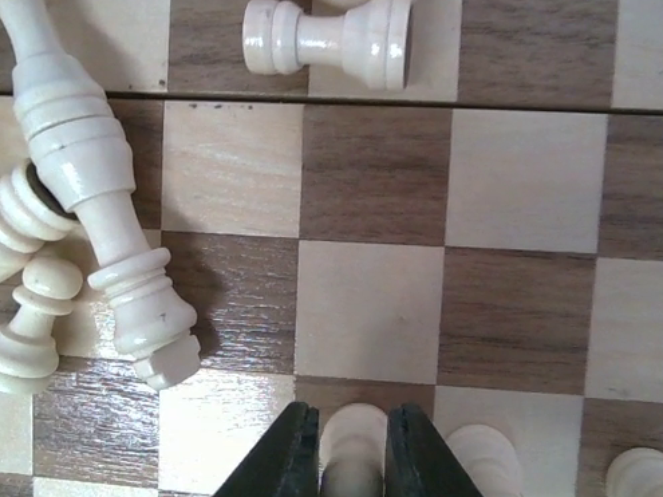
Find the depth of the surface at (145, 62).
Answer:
Approx. 114 millimeters
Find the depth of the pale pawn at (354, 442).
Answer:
Approx. 94 millimeters
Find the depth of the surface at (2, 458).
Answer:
Approx. 126 millimeters
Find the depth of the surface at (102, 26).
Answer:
Approx. 114 millimeters
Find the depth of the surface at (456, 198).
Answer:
Approx. 107 millimeters
